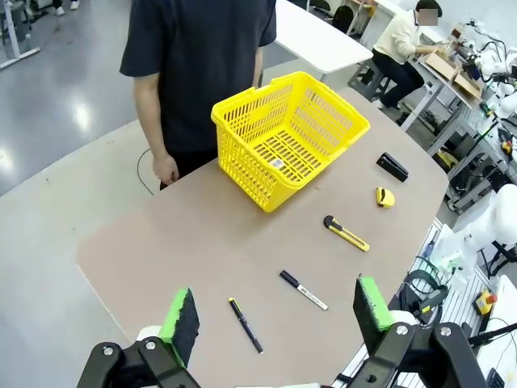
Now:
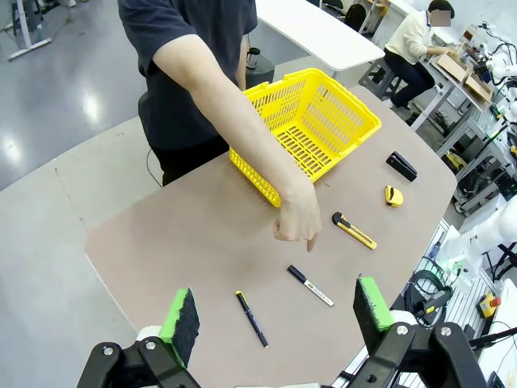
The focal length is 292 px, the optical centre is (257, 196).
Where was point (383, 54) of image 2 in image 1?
[371, 55]
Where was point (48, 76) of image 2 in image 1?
[37, 85]
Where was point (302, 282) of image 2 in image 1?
[295, 287]
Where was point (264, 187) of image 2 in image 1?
[254, 193]
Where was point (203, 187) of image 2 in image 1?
[194, 194]
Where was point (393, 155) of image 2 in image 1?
[384, 156]
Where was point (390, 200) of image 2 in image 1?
[381, 201]
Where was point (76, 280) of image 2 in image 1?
[70, 290]
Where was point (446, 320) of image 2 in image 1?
[442, 319]
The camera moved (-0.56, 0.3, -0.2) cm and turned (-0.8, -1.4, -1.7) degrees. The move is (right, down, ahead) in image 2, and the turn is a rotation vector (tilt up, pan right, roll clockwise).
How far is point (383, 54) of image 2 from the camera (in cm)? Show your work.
Same point in image 1: (371, 55)
Lens distortion: too large to triangulate
Depth by eye: about 145.3 cm
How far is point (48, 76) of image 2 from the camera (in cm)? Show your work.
Same point in image 1: (37, 85)
Lens distortion: too large to triangulate
Depth by eye: about 188.4 cm
